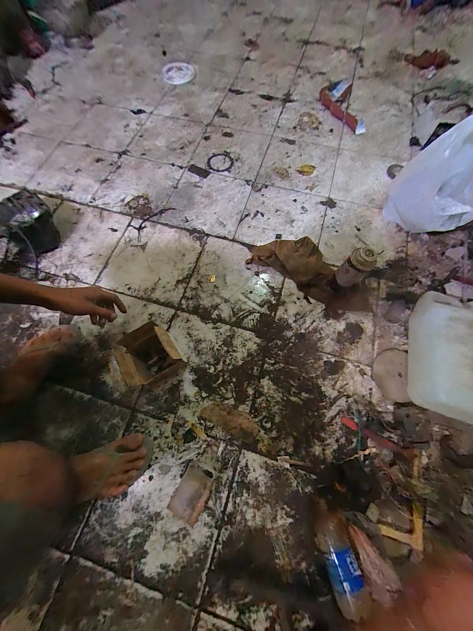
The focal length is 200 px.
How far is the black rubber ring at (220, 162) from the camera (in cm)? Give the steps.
Opposite edges: (206, 162), (234, 162)
Actual size ≈ 11.7 cm
Size in the image = 234 - 206 = 28 px
Depth = focal length × actual size / size in the image = 200 × 11.7 / 28 = 83.6 cm
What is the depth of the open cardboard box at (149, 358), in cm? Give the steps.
Opposite edges: (119, 371), (173, 341)
Actual size ≈ 16.2 cm
Size in the image = √((173 - 119)² + (371 - 341)²) = 62 px
Depth = focal length × actual size / size in the image = 200 × 16.2 / 62 = 52.3 cm
